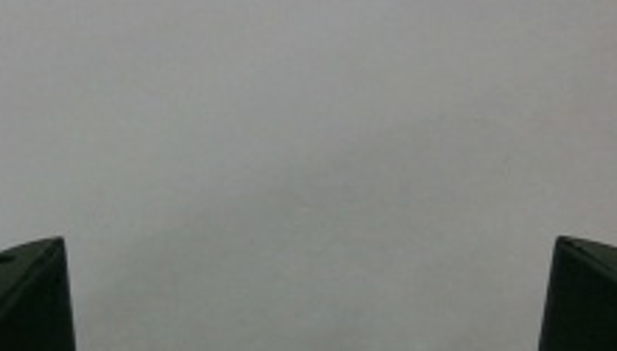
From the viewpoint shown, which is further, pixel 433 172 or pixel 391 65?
pixel 391 65

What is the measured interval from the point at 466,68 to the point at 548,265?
0.227 ft

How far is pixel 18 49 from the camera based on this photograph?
0.211 metres

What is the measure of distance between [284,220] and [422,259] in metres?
0.037

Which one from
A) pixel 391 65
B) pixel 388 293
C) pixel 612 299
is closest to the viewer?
pixel 612 299

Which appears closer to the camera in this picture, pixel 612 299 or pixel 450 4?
pixel 612 299

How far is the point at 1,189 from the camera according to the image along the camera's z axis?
0.569 feet

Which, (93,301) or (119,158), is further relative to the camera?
(119,158)

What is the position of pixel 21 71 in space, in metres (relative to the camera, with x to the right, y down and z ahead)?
(-0.098, -0.035, 0.204)

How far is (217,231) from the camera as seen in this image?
16.1 cm

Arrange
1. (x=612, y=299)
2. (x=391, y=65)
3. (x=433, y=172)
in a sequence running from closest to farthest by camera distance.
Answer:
(x=612, y=299), (x=433, y=172), (x=391, y=65)

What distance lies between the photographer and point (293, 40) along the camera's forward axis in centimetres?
20.6

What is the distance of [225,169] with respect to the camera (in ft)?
0.571

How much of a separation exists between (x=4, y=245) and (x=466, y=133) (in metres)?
0.133

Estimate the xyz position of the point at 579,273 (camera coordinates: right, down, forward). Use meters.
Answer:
(0.039, 0.015, 0.091)

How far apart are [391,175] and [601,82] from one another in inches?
2.76

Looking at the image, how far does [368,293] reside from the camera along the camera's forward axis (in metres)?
0.149

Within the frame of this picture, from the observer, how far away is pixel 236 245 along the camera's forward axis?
0.519 ft

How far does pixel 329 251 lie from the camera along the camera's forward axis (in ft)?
0.513

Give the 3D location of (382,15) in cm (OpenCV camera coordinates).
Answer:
(2.4, -5.3, 21.1)

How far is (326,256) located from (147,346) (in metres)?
0.050

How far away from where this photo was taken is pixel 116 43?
210 millimetres

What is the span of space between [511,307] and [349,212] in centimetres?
4.7
